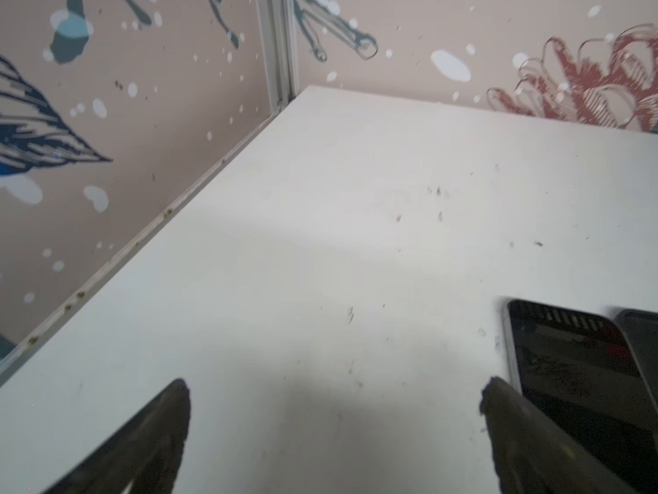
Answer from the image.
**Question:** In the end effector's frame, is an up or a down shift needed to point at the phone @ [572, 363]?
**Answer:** Down.

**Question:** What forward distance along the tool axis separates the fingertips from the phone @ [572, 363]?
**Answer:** Roughly 62 mm.

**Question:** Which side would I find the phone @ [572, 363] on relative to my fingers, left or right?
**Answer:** Right.

